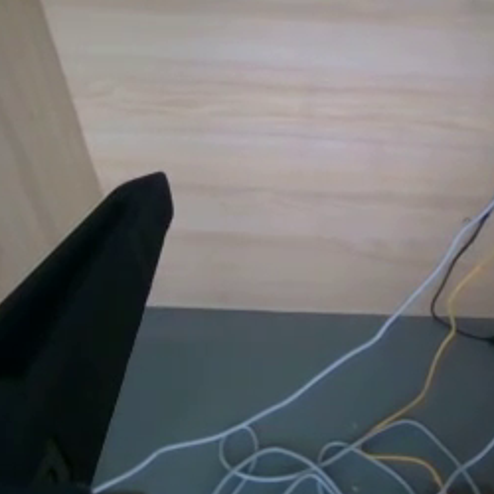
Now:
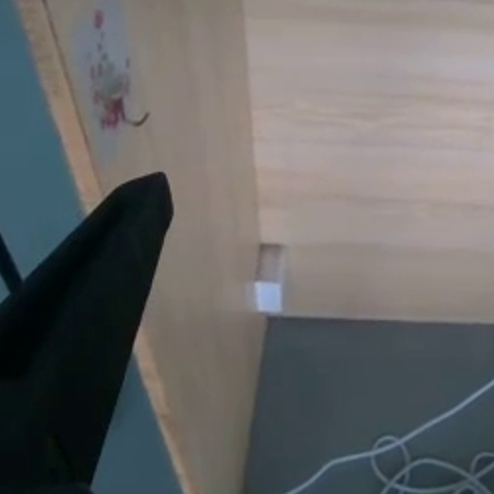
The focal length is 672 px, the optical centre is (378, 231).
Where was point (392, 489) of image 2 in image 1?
[234, 477]
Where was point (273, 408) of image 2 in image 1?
[130, 392]
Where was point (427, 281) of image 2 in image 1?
[290, 270]
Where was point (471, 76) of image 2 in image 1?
[279, 61]
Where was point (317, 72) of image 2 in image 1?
[127, 58]
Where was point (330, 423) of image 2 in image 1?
[185, 409]
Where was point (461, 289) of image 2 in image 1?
[326, 278]
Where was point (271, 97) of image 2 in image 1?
[89, 84]
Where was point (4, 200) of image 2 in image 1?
out of view
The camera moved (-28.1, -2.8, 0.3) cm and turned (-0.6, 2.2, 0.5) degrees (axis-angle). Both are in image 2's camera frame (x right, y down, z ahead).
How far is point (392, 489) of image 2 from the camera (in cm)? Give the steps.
Match in image 1: (234, 477)
Lens distortion: small
Without the rotation = (234, 477) rotated by (0.6, -2.2, -0.5) degrees = (210, 473)
Disparity in x = 210 - 392 = -182 px
Pixels from centre = 210 - 378 = -168 px
Depth = (focal length * move right - pixels from centre * move ahead) / disparity = (672 * (-28.1) - (-168) * 0.3) / (-182) = (-18883.2 - (-50.4)) / (-182) = -18832.8 / (-182) = 103.5 cm
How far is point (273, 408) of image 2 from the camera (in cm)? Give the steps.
Match in image 1: (130, 392)
Lens distortion: small
Without the rotation = (130, 392) rotated by (0.6, -2.2, -0.5) degrees = (102, 389)
Disparity in x = 102 - 273 = -171 px
Pixels from centre = 102 - 378 = -276 px
Depth = (focal length * move right - pixels from centre * move ahead) / disparity = (672 * (-28.1) - (-276) * 0.3) / (-171) = (-18883.2 - (-82.8)) / (-171) = -18800.4 / (-171) = 109.9 cm
